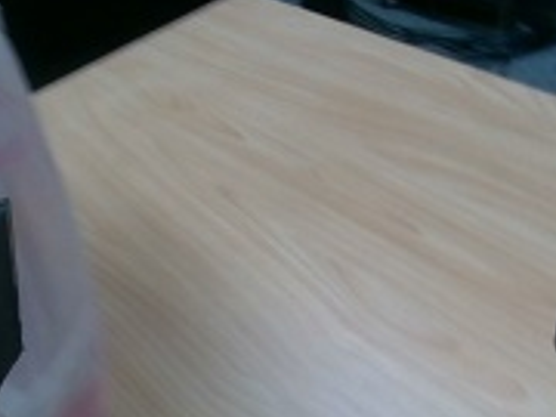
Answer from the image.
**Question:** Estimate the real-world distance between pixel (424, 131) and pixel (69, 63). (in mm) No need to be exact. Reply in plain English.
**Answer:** Looks like 1142 millimetres.

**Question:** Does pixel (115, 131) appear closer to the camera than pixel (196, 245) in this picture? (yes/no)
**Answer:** no

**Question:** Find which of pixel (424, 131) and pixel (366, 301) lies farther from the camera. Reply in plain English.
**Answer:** I'd go with pixel (424, 131).

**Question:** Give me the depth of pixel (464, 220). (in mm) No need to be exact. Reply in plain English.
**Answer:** Depth: 459 millimetres.

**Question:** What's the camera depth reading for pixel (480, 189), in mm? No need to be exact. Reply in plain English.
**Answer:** Roughly 480 millimetres from the viewpoint.

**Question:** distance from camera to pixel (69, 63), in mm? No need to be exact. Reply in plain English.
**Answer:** Looks like 1482 millimetres.

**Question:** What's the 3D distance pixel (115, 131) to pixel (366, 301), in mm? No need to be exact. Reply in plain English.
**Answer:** That's roughly 296 millimetres.

